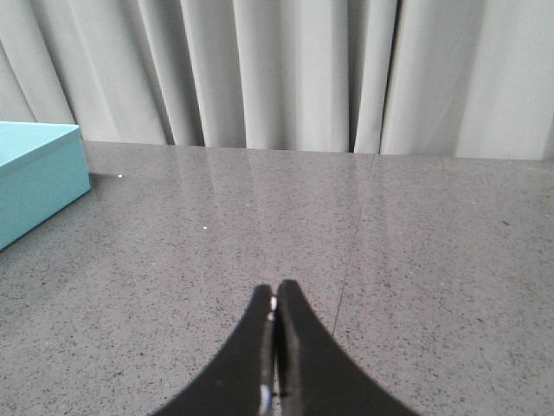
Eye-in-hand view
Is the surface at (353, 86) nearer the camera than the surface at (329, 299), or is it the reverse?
the surface at (329, 299)
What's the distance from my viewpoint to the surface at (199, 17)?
69.9 centimetres
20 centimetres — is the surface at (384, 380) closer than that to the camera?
nope
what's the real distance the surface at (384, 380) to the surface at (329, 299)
9.9 centimetres
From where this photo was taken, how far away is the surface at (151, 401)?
33.4 centimetres
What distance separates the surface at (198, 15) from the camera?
69.6 centimetres
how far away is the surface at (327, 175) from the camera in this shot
65.6 centimetres
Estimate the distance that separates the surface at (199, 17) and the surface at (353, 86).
27.4 centimetres
